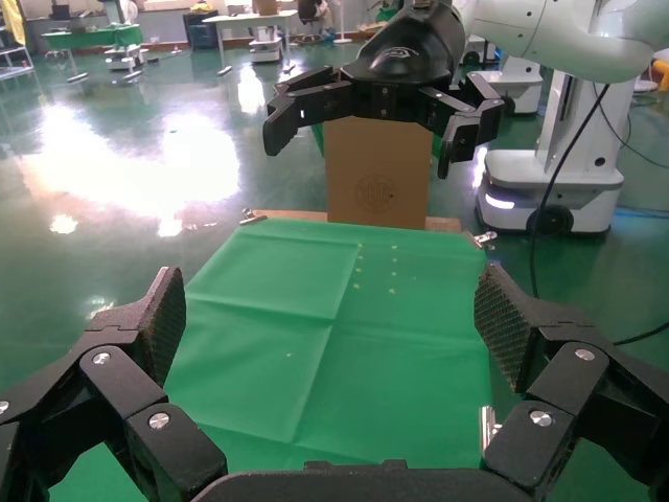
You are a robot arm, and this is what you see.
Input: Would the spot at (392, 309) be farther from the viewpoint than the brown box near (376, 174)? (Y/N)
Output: N
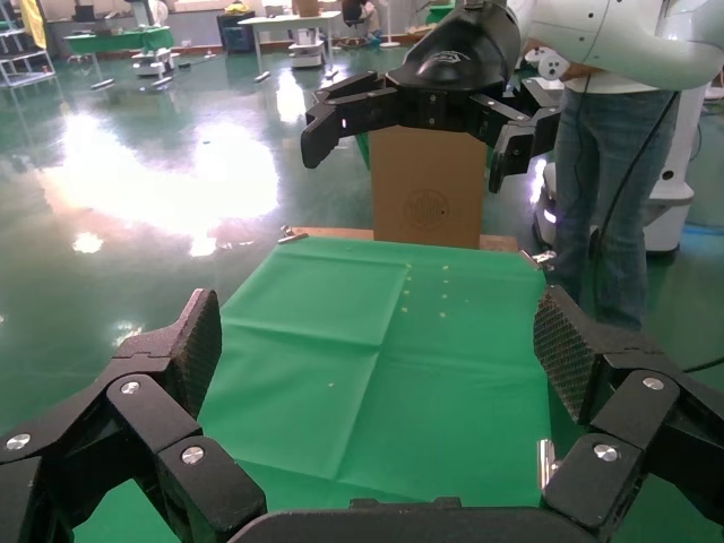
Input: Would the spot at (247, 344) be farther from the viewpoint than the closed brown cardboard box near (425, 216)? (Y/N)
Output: N
